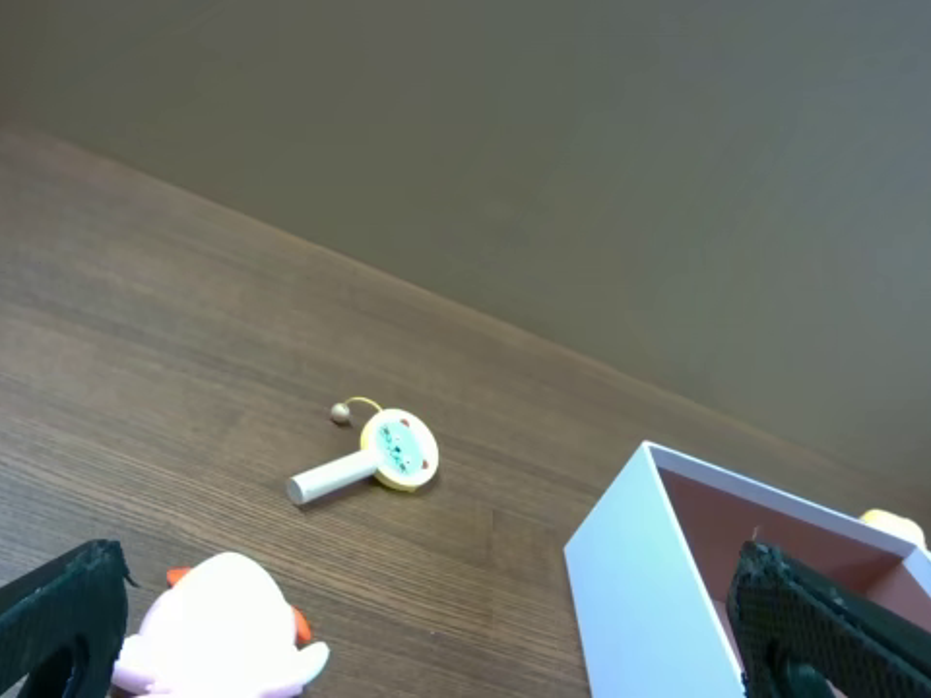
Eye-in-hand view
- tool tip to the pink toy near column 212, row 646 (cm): 14.8
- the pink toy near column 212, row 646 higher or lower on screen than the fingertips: lower
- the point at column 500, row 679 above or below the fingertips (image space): below
